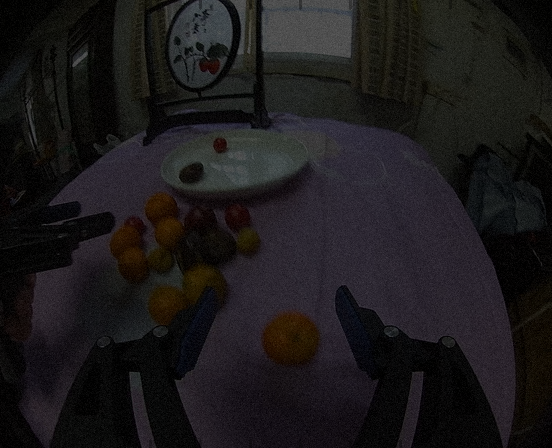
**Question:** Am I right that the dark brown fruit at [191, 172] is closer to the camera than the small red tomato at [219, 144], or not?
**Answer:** Yes

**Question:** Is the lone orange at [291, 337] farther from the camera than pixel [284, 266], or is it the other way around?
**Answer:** Pixel [284, 266]

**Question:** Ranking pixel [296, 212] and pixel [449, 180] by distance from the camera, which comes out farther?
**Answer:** Pixel [449, 180]

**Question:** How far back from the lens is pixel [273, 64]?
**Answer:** 0.847 m

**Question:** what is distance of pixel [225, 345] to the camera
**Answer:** 0.156 m

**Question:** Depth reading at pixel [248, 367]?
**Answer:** 0.144 m

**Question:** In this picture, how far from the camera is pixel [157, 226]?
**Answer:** 0.216 m

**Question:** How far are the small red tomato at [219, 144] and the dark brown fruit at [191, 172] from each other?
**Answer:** 0.117 m

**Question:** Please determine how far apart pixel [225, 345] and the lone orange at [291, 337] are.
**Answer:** 0.060 m

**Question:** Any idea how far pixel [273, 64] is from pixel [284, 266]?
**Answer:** 1.115 m

